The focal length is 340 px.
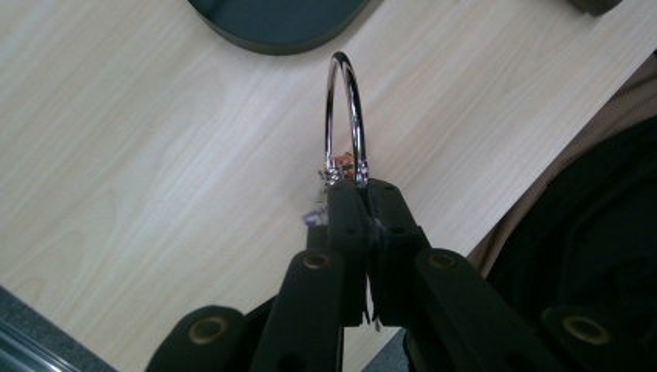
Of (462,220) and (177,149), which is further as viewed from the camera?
(462,220)

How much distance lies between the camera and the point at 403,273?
81 mm

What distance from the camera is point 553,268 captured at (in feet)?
1.060

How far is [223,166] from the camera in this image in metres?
0.265

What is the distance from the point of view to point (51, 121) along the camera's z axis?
0.252 metres

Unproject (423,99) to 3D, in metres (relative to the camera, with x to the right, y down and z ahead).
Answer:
(0.077, -0.070, 0.271)

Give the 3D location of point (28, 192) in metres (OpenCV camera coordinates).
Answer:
(-0.230, 0.005, 0.256)

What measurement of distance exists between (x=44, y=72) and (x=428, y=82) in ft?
0.961

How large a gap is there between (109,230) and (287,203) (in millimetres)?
141

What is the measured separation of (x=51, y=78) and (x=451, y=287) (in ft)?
1.025

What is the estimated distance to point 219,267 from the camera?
0.272 meters

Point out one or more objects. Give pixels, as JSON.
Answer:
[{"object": "ring", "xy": [346, 117]}]

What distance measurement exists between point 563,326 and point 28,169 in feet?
1.101

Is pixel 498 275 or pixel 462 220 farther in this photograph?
pixel 498 275

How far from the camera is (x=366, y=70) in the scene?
26.5 centimetres

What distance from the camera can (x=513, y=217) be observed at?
13.26 inches

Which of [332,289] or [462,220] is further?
[462,220]

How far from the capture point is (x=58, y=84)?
0.821 ft
